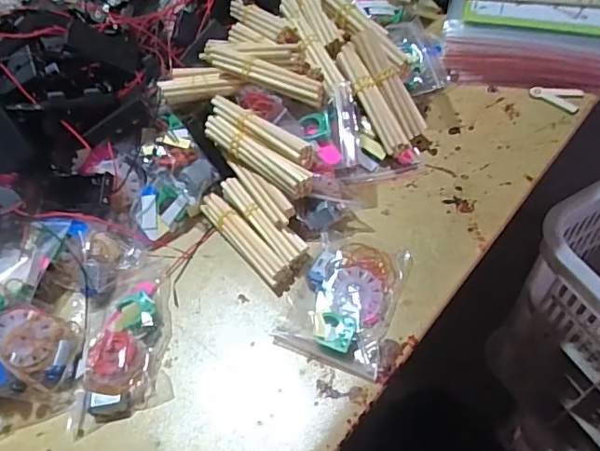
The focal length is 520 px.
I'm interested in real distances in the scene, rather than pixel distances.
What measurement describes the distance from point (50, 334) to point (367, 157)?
292mm

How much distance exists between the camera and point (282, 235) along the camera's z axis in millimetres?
410

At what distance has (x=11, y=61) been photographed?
0.405 meters

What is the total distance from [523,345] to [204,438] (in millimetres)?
474

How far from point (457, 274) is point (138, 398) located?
249 mm

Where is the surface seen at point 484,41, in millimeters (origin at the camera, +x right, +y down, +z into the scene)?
(176, -176, 498)

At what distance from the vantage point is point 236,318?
0.395m

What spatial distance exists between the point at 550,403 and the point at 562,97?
396 mm

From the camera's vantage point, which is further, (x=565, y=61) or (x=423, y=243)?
(x=565, y=61)

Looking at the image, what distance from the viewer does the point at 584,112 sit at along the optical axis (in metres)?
0.473

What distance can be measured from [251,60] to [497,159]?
0.747ft

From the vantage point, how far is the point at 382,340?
1.208 feet

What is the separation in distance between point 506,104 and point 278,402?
34.1 cm

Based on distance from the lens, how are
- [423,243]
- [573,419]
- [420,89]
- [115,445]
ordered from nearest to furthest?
[115,445], [423,243], [420,89], [573,419]

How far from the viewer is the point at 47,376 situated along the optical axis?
366 millimetres

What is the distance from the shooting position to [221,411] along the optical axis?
355 millimetres

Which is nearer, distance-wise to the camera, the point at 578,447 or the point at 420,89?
the point at 420,89

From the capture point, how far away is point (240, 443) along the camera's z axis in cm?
34.0

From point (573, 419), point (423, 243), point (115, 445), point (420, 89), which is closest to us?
point (115, 445)

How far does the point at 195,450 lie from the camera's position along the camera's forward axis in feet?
1.120

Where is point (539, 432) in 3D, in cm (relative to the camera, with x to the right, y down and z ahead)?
(35.6, 30.8, 77.3)

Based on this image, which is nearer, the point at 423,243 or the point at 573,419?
the point at 423,243

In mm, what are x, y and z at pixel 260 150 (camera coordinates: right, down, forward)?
(-32, -60, 416)
